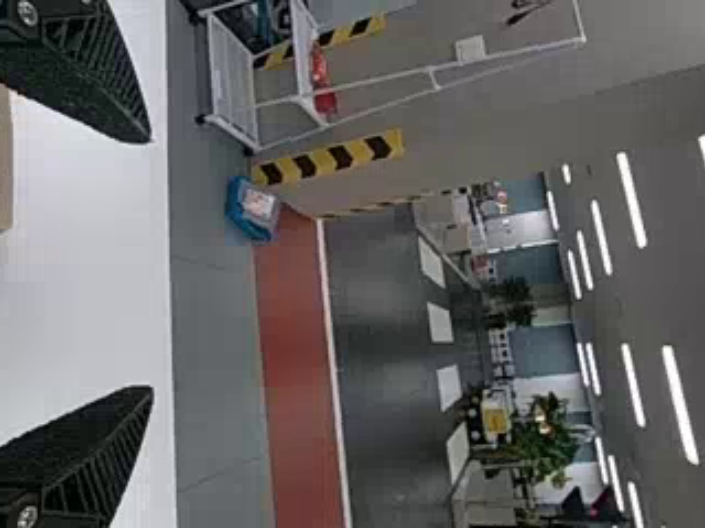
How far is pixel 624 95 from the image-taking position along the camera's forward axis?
1998mm

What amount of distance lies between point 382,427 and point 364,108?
8.776ft

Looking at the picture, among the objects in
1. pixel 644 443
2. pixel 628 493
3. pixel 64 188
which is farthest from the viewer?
pixel 628 493

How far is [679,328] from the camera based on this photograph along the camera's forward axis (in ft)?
16.695

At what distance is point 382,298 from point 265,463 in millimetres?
2584

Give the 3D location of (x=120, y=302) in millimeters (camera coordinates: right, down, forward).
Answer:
(-237, 39, 479)

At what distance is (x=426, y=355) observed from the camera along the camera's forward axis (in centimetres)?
617.9

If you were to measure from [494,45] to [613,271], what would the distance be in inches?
270.44

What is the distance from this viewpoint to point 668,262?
5.094 meters

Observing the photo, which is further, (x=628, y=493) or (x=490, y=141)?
(x=628, y=493)

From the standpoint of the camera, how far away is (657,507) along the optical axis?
745.3cm

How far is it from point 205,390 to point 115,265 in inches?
58.97

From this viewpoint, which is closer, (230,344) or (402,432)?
(230,344)

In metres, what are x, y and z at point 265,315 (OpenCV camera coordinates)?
(-0.441, 0.261, 2.404)

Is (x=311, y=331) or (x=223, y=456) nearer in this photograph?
(x=223, y=456)

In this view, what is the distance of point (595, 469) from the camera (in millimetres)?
12227

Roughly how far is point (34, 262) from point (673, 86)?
7.657ft

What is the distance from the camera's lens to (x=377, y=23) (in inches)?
92.80

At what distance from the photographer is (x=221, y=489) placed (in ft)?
6.069

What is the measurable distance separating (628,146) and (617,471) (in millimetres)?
10613

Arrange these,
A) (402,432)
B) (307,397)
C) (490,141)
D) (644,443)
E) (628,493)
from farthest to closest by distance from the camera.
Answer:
(628,493)
(644,443)
(402,432)
(307,397)
(490,141)

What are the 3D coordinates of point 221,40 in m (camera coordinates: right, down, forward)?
(-0.628, -1.070, 2.257)

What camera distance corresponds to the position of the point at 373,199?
2.913 meters
